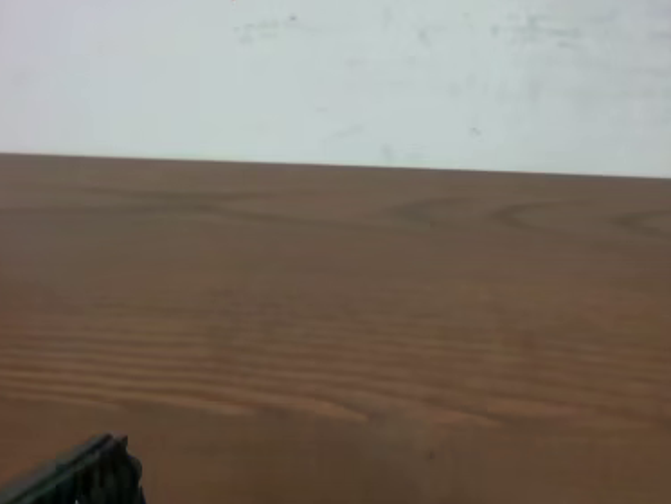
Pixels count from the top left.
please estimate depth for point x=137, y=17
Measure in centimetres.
58 centimetres.
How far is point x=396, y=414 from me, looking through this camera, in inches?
13 inches.
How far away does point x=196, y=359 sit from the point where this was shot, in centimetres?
37 centimetres.
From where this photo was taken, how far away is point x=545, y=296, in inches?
16 inches.
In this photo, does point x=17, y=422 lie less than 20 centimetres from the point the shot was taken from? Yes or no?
No.
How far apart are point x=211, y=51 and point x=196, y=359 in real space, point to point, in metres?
0.34 metres.
